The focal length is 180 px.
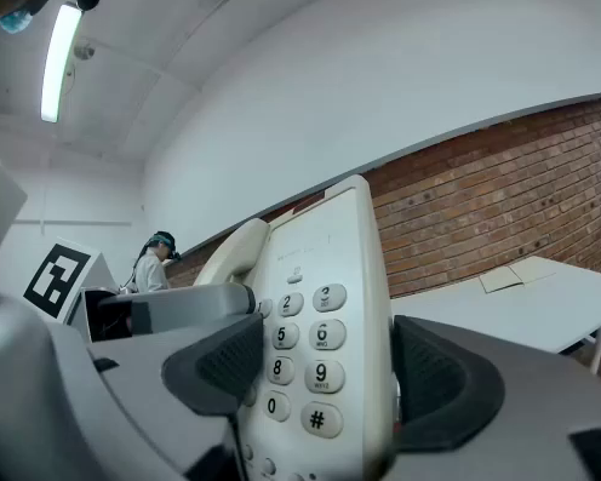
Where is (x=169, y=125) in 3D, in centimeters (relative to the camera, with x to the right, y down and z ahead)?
(-176.6, -144.6, 190.6)

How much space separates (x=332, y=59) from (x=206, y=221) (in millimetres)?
1450

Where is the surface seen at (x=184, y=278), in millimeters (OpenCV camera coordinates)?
(-1345, 444, 1983)

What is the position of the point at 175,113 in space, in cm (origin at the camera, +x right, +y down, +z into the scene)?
(-160.2, -151.7, 177.2)

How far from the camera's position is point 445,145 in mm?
676

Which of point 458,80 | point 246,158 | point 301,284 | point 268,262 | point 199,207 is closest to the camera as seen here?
point 301,284

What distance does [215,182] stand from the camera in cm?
133.5

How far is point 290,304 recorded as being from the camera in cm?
10.3

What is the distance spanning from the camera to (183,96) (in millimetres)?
1604

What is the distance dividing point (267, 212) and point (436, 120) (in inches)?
40.75

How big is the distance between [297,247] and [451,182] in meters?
0.961

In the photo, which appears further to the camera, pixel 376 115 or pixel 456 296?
pixel 376 115

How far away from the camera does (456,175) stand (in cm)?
66.6

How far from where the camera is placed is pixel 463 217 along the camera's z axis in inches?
26.17

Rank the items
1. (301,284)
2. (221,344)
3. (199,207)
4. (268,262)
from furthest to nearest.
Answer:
(199,207), (268,262), (301,284), (221,344)

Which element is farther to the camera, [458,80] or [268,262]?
[458,80]

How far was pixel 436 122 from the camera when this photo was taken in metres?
0.583

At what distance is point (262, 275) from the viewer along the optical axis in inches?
5.02

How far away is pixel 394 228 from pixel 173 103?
2.652 meters

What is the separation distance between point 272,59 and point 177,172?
1403 millimetres

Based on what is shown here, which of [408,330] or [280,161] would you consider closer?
[408,330]

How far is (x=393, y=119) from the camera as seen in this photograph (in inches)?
26.91

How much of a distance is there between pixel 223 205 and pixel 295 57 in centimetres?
118.0
